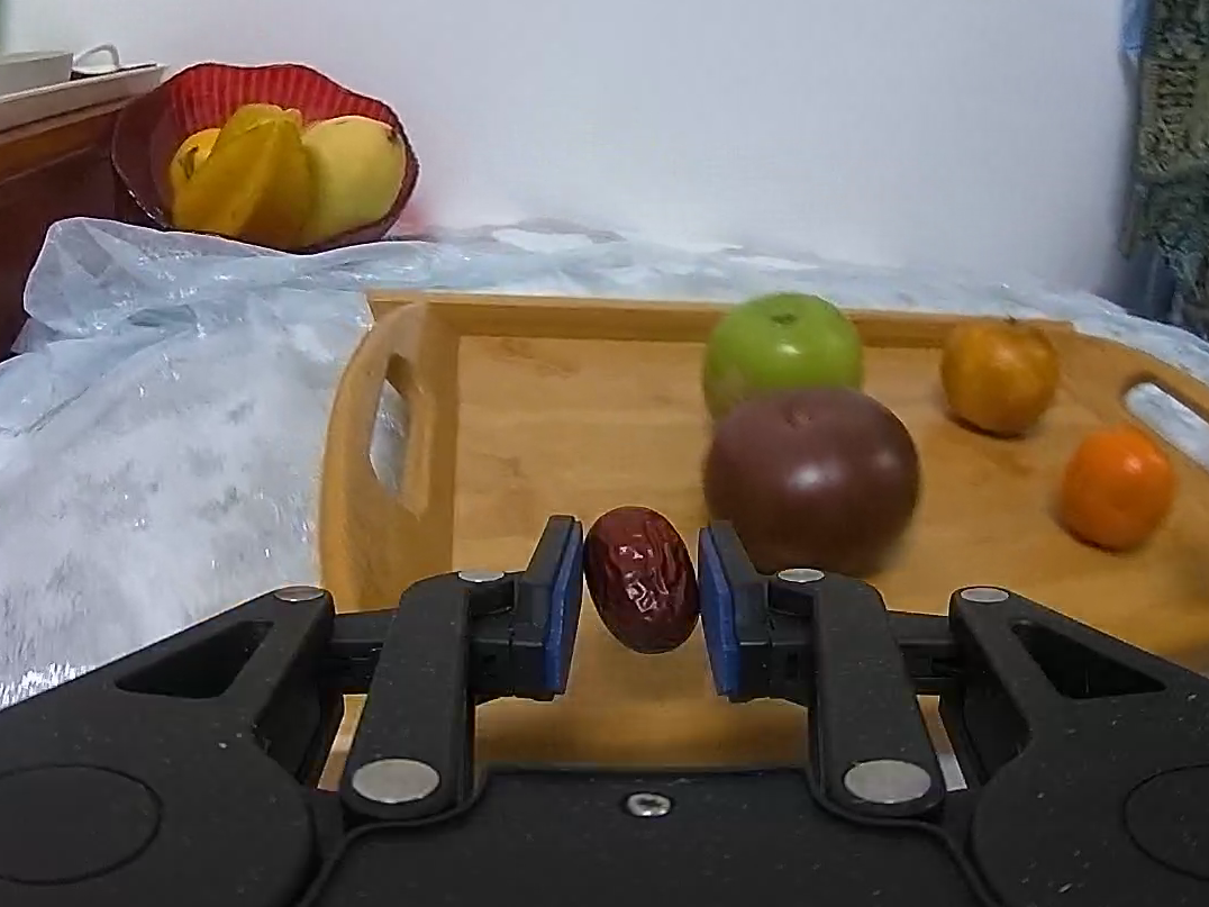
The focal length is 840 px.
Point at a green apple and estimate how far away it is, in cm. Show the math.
Pixel: (782, 351)
Endpoints: (703, 368), (857, 331)
Size in the image = √((857 - 703)² + (368 - 331)²) = 158 px
True size ≈ 5.7 cm
Distance from the camera = focal length · true size / size in the image = 840 · 5.7 / 158 = 30.3 cm
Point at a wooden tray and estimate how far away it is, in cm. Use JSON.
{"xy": [537, 414], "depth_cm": 32.3}
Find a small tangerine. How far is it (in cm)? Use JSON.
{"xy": [1116, 487], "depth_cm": 25.2}
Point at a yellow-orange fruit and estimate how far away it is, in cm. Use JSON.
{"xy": [1000, 374], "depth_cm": 32.6}
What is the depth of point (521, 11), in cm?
66.4
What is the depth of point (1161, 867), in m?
0.043
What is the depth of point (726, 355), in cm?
29.3
